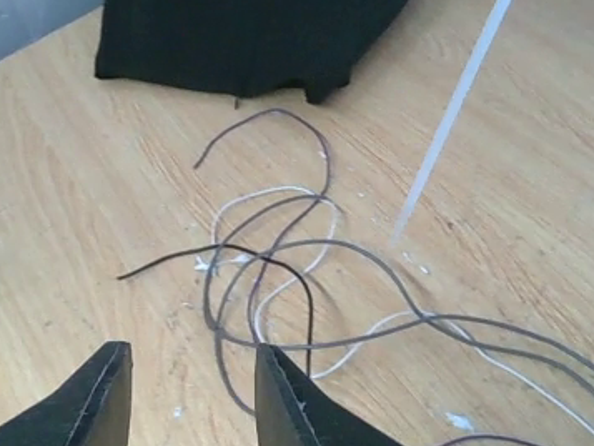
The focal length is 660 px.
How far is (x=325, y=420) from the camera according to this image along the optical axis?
96 millimetres

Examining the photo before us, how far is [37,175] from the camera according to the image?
55.9 centimetres

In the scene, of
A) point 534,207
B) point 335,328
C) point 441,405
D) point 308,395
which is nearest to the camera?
point 308,395

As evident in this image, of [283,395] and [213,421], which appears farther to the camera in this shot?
[213,421]

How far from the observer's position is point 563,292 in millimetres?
418

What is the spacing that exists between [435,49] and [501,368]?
0.990ft

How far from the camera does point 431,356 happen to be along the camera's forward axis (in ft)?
1.315

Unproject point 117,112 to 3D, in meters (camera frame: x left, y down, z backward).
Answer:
(0.165, -0.102, -0.597)

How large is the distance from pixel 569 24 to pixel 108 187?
1.313 ft

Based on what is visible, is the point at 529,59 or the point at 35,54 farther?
the point at 35,54

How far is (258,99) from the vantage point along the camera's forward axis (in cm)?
57.6

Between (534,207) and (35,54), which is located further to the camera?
(35,54)

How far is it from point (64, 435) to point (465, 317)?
348 mm

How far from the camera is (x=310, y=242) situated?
0.430 metres

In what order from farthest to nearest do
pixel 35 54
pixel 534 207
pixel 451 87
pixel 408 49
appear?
pixel 35 54, pixel 408 49, pixel 451 87, pixel 534 207

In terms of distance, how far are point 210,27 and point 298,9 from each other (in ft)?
0.254

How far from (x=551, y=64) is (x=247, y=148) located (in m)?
0.246

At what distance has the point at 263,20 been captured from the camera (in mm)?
570

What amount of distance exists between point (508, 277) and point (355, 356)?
11.0 cm

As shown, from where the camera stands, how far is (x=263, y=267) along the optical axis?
0.460 m

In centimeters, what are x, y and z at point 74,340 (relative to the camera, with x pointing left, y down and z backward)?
(15.7, 8.2, -44.1)

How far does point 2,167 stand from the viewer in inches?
22.57

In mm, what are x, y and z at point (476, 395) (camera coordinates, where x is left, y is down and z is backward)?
(-102, 99, -382)
